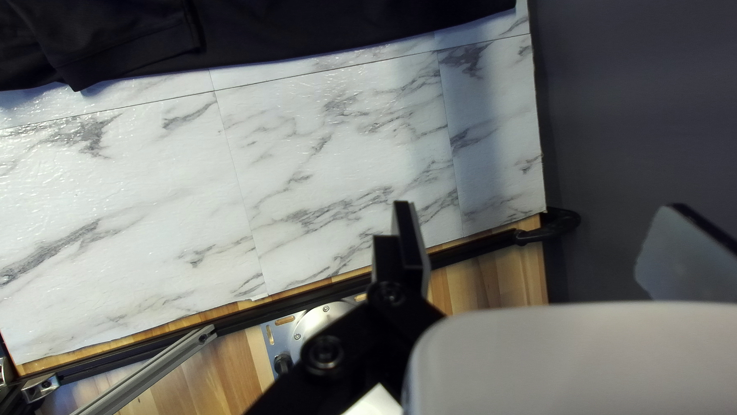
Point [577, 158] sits 66 cm from the camera.
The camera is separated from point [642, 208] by 60 cm.
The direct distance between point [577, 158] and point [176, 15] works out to 59 cm.
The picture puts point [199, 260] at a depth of 54 cm.
